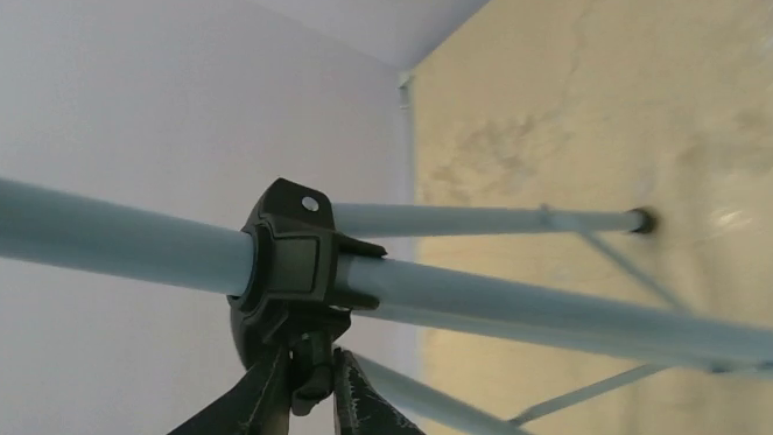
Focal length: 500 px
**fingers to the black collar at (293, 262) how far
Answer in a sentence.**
The gap is 34 millimeters.

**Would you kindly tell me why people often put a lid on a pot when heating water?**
A lid keeps heat in, so the water boils sooner.

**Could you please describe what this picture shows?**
A light blue-grey metal stand with several legs and a black plastic joint is seen at a tilted angle, with dark gripper fingers at the joint and a pale wall and a worn, yellowish-tan surface behind it.

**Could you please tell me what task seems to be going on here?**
The gripper seems to be grasping or adjusting a part on the black joint of the stand.

